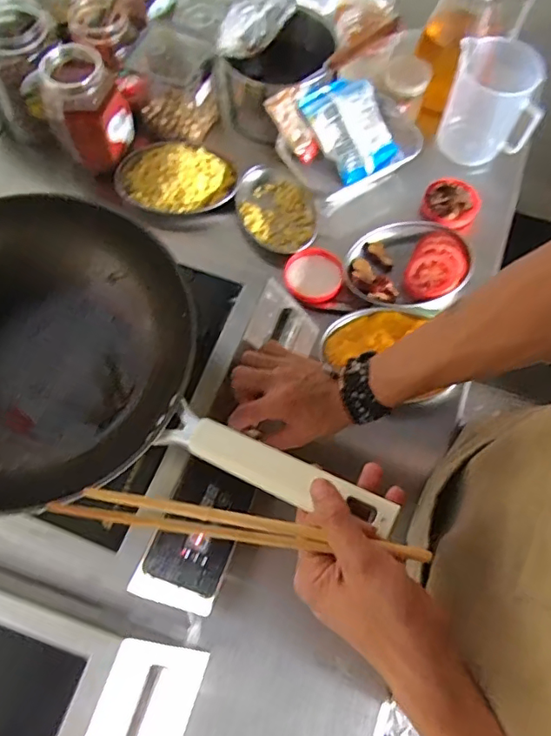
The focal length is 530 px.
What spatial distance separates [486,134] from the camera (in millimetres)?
874

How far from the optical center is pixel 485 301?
41.2 centimetres

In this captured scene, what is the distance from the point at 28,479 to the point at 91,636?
5.75 inches

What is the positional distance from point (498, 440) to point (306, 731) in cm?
40.2

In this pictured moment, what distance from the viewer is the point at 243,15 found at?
2.627 feet

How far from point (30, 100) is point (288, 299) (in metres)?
0.507

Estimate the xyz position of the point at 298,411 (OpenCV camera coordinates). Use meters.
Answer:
(0.023, 0.043, 0.523)

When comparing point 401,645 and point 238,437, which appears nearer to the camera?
point 401,645

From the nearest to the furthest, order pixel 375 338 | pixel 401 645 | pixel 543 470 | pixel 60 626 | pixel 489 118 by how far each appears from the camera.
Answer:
1. pixel 401 645
2. pixel 543 470
3. pixel 60 626
4. pixel 375 338
5. pixel 489 118

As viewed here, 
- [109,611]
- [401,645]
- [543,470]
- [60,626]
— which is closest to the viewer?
[401,645]

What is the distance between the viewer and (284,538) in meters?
0.350

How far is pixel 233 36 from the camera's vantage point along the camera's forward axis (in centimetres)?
78.9

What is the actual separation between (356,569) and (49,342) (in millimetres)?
395

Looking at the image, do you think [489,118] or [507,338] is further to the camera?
[489,118]

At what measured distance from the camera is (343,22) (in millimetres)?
800

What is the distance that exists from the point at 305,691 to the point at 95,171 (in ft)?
2.542

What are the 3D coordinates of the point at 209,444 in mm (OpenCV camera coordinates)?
(-54, 62, 433)

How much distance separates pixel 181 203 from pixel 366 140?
0.953ft

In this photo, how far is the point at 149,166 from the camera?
2.571 feet

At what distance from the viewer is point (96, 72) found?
2.306 ft

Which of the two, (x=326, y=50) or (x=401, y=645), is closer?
(x=401, y=645)

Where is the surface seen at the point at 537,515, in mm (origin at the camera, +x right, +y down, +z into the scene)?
(173, 97, 350)

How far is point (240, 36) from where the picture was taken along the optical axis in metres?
0.798
